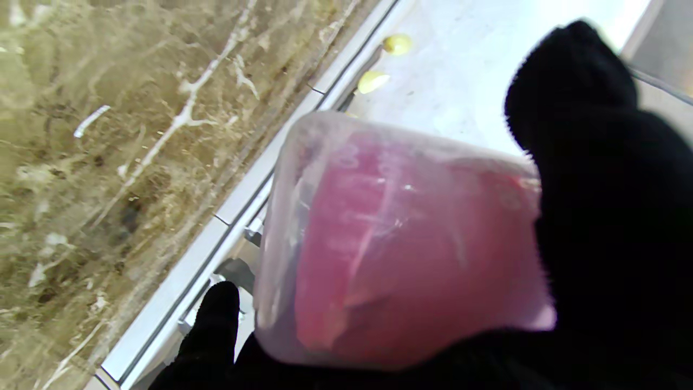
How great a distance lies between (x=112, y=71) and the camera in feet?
0.558

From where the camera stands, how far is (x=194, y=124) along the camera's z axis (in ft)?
0.855

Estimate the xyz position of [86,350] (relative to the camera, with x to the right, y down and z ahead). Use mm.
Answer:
(-269, 169, 313)

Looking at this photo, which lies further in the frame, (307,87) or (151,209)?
(307,87)

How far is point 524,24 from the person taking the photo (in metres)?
0.433

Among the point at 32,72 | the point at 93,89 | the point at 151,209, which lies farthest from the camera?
the point at 151,209

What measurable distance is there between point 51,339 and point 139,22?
277 mm

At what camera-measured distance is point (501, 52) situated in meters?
0.427

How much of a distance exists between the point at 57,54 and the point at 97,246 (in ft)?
0.524

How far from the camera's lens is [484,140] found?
38.4 cm

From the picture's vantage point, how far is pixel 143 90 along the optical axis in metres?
0.195

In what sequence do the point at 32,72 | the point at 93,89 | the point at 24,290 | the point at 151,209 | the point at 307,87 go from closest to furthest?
the point at 32,72, the point at 93,89, the point at 24,290, the point at 151,209, the point at 307,87

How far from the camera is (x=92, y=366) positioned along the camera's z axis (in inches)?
13.58

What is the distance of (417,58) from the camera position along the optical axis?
0.455 m

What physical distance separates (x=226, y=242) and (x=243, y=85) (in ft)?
0.702

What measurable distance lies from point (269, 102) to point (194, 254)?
226mm

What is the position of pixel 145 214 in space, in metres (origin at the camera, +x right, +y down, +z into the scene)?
(-0.175, 0.019, 0.269)

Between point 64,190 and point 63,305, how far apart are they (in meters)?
0.124

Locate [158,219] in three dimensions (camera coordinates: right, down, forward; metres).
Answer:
(-0.177, 0.025, 0.293)

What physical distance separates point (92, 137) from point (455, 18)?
1.652ft

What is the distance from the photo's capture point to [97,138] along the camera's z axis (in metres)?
0.185

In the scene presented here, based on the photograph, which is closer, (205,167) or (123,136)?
(123,136)

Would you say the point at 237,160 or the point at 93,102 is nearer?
the point at 93,102
